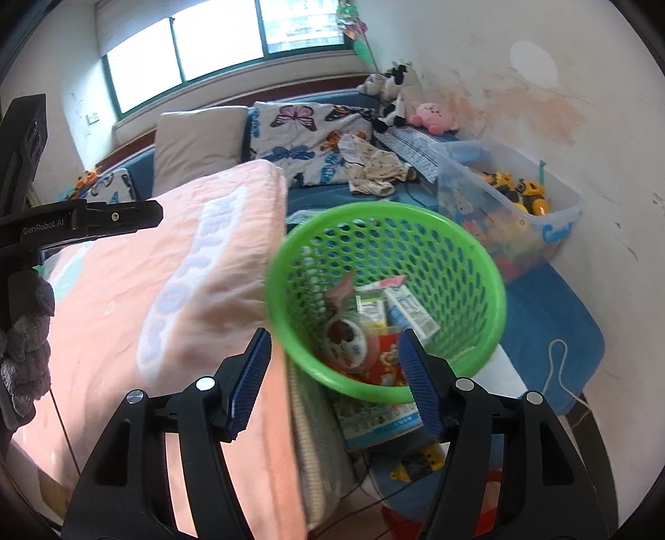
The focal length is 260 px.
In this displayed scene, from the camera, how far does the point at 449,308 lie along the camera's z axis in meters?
0.353

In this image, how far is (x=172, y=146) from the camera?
0.966 metres

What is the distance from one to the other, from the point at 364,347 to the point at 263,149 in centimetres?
106.5

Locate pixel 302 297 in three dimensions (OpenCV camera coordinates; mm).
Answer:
(-42, 37, 327)

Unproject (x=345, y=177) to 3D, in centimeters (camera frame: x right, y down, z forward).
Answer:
(4.3, -37.8, 102.6)

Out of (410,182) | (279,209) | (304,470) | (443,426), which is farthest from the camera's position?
(410,182)

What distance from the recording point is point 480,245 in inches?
11.43

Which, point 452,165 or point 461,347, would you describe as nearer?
point 461,347

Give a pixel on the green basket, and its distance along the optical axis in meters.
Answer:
(470,258), 0.299 meters

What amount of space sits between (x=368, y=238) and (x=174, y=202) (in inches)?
17.80

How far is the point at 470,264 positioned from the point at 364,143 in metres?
0.927

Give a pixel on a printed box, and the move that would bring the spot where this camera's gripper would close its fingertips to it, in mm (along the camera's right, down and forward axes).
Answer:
(378, 420), offset (73, 218, 243)

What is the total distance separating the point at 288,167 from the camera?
1066mm

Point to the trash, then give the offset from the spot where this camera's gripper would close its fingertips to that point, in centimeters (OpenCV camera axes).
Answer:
(370, 328), offset (4.8, 4.7, 21.7)

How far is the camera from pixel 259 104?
1.017 meters

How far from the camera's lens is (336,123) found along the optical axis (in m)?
1.065

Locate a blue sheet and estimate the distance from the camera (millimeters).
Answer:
(549, 316), 485 millimeters

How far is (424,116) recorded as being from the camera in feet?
2.974

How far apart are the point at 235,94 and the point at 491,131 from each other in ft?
5.516

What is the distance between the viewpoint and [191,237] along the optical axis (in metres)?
0.382

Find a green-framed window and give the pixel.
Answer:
(208, 54)

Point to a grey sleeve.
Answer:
[25, 362]

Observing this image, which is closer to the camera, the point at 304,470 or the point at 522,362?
the point at 304,470
